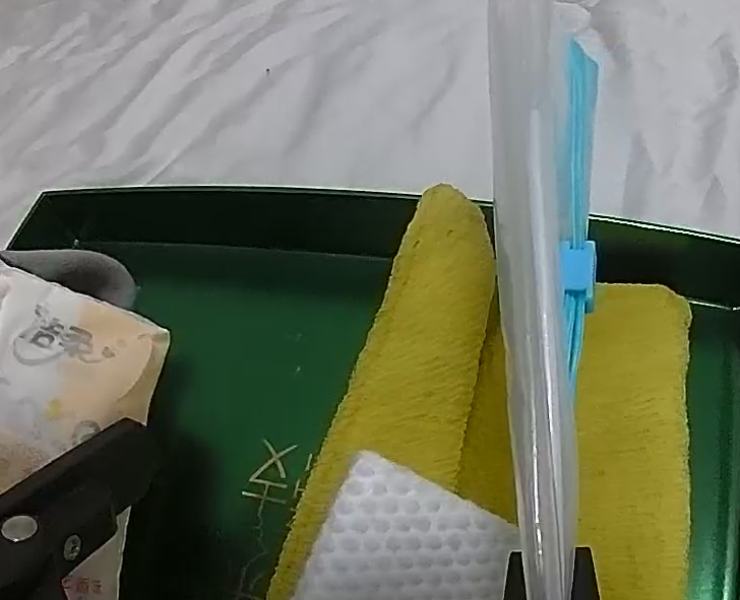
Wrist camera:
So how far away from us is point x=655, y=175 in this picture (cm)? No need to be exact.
27
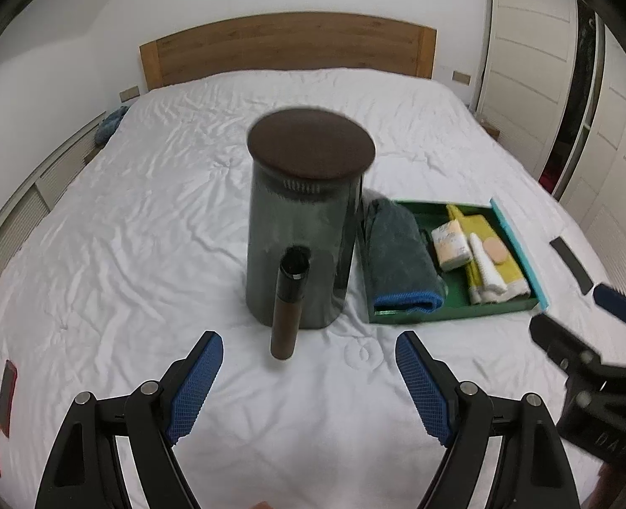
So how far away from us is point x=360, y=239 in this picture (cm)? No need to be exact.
38
